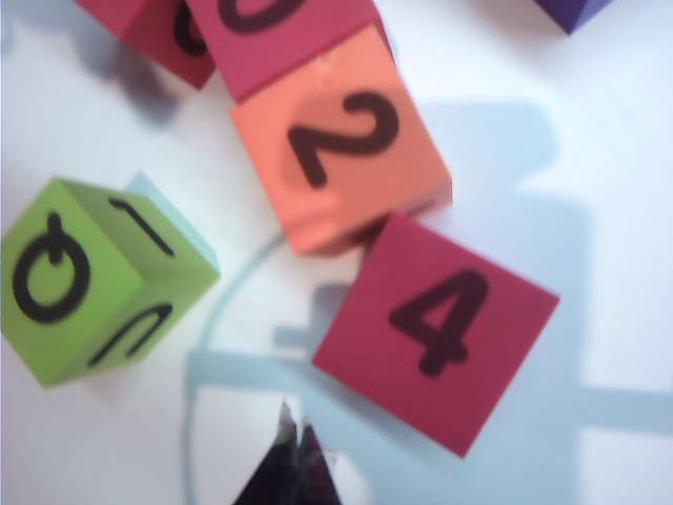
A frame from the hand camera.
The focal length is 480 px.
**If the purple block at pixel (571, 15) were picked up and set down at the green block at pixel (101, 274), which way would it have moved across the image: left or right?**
left

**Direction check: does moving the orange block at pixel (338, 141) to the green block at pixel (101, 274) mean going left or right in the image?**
left

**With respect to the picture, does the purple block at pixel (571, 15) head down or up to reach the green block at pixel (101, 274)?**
down

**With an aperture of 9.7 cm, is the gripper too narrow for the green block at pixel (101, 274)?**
no

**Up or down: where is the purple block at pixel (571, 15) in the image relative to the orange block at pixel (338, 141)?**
up

